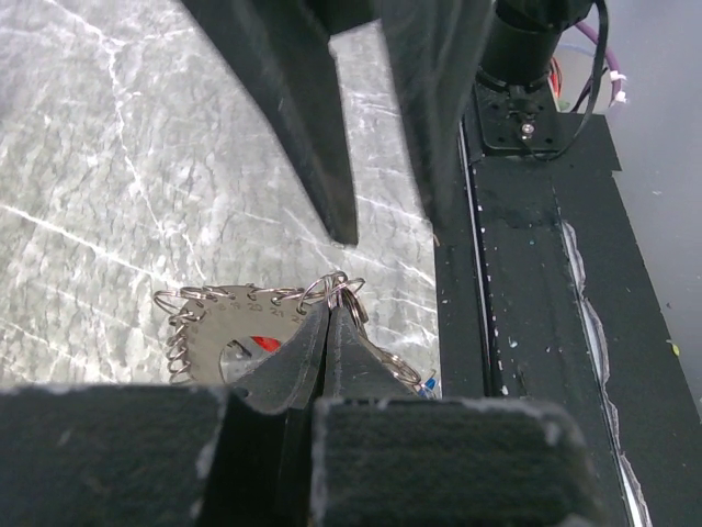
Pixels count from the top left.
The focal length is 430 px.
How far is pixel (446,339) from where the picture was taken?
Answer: Somewhere near 29.3 centimeters.
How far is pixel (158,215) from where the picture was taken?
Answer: Somewhere near 34.3 centimeters.
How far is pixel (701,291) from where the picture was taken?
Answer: Somewhere near 29.8 centimeters.
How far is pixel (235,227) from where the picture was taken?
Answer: Somewhere near 33.6 centimeters.
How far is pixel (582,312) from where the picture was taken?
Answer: Somewhere near 29.2 centimeters.
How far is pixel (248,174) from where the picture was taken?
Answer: Somewhere near 36.2 centimeters.
